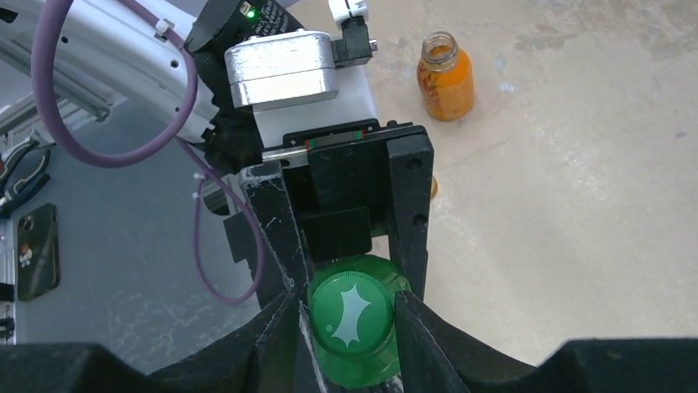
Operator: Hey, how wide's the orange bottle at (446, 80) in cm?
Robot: 6.0 centimeters, roughly.
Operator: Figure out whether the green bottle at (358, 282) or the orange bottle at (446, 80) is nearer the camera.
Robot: Pretty sure it's the green bottle.
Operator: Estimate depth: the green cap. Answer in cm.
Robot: The camera is 14.5 centimeters from the green cap.
